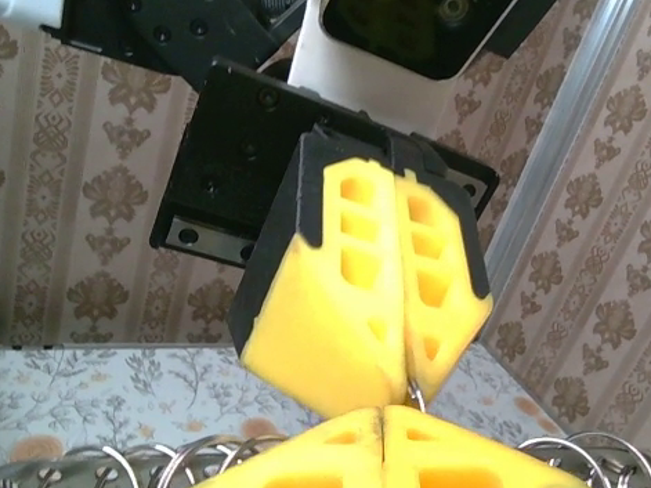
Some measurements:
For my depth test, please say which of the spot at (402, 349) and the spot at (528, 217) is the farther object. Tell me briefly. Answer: It would be the spot at (528, 217).
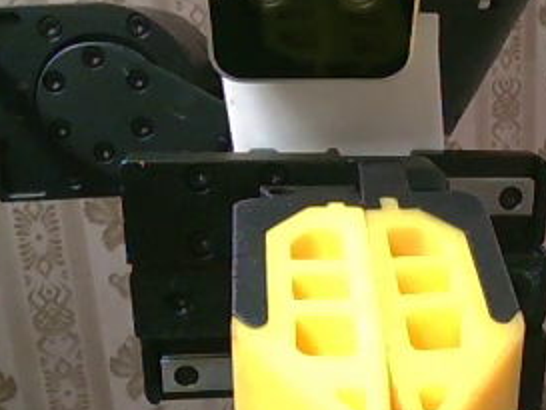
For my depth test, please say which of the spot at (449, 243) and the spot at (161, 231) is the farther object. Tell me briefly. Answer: It would be the spot at (161, 231).
